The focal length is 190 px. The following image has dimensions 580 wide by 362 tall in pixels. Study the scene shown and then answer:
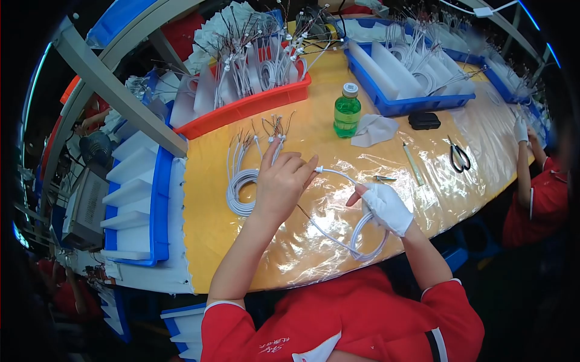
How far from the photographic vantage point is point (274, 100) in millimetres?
481

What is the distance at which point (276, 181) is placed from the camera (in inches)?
9.85

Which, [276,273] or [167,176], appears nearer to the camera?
[276,273]

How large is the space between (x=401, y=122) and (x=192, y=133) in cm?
61.9

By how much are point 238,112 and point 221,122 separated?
0.206 feet

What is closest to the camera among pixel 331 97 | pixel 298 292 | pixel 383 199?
pixel 383 199

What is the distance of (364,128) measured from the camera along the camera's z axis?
1.416 feet

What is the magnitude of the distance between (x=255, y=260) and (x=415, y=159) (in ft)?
1.401

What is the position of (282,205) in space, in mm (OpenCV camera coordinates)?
(-22, 29, 257)

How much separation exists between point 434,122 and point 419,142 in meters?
0.106

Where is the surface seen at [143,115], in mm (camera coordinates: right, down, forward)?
(-377, -169, 315)

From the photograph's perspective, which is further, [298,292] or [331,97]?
[331,97]

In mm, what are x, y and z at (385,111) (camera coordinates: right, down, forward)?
(237, -198, 436)

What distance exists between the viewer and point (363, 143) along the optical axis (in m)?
0.436

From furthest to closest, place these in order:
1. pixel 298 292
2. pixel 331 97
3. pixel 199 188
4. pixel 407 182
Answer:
pixel 331 97 → pixel 199 188 → pixel 407 182 → pixel 298 292

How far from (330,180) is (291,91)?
10.43 inches

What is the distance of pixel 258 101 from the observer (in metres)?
0.470

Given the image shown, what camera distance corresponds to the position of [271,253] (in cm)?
38.7

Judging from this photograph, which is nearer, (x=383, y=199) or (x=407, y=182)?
(x=383, y=199)

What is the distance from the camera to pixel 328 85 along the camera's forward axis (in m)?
0.521

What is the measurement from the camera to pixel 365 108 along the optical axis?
0.481 metres

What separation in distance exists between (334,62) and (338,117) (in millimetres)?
334

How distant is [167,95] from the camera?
0.665m
